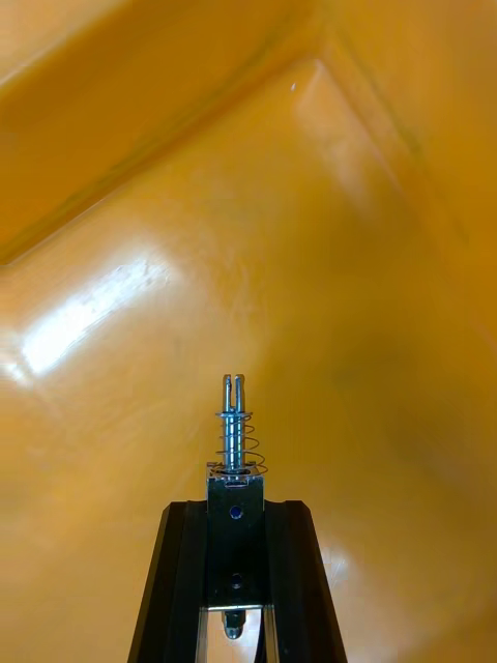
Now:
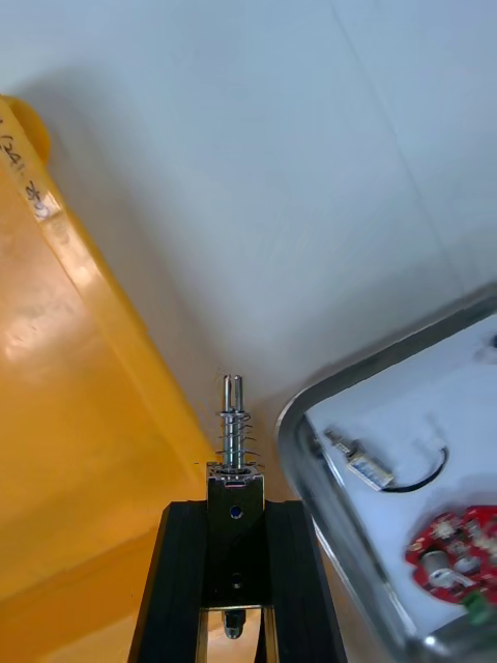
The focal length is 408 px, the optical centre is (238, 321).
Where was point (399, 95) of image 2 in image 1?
out of view
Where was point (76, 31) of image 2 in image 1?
out of view
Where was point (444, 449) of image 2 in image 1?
out of view
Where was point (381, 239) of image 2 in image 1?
out of view
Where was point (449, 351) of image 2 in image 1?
out of view
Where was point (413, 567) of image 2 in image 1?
out of view
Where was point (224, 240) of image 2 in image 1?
out of view
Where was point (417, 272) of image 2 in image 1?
out of view
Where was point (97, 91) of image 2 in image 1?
out of view
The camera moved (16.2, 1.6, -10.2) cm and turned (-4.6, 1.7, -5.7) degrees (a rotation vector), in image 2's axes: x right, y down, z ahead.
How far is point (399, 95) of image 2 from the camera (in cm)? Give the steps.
Match in image 1: out of view, so can't triangulate
Depth ≈ 23.7 cm
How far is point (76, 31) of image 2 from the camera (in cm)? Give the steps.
Match in image 1: out of view, so can't triangulate
Depth ≈ 22.9 cm
